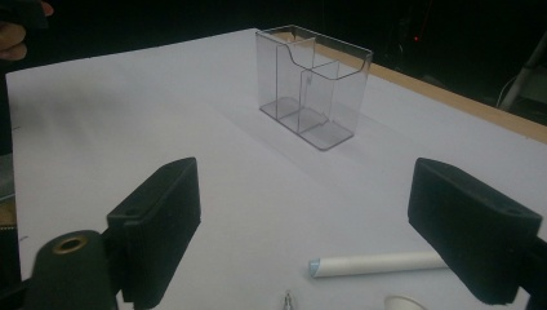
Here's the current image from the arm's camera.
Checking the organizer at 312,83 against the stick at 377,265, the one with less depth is the stick.
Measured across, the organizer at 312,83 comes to 0.129m.
